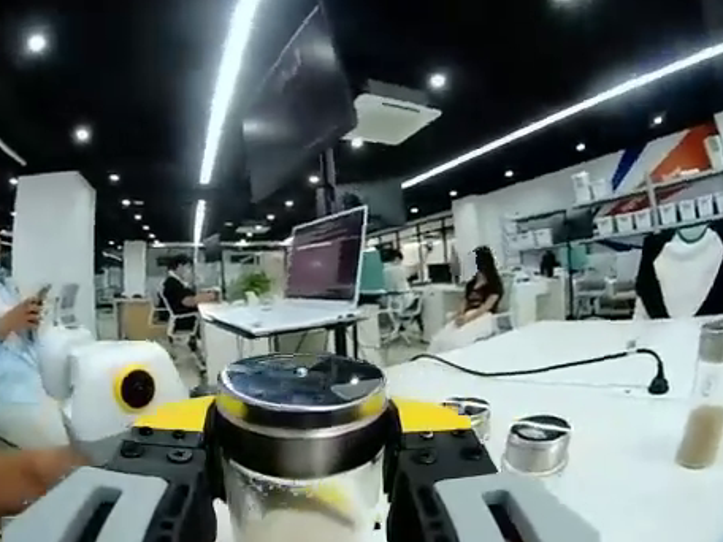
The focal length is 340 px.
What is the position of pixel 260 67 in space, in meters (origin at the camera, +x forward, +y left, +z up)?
(2.480, 0.833, 1.816)

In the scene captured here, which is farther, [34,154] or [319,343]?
[34,154]

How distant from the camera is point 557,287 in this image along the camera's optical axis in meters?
3.51

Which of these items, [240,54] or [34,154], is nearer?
[240,54]

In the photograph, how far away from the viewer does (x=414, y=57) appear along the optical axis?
8.460 feet

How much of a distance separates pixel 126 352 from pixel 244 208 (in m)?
5.70

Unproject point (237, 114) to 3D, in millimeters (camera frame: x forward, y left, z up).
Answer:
(3173, 1308, 1705)

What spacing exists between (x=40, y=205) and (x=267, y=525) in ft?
17.17

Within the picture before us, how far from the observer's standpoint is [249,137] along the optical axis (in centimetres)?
99.6

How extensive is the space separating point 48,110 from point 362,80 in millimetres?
3411

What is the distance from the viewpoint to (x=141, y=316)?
4.19m

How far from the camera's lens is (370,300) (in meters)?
2.25

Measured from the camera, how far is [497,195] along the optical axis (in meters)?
5.39

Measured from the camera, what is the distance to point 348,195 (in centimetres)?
201.7

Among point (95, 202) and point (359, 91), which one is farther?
point (95, 202)

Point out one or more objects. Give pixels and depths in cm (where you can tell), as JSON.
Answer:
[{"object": "tall bottle", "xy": [707, 411]}, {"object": "lid", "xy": [300, 390], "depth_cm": 8.6}]

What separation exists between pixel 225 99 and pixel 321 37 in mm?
2178

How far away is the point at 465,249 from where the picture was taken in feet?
18.13
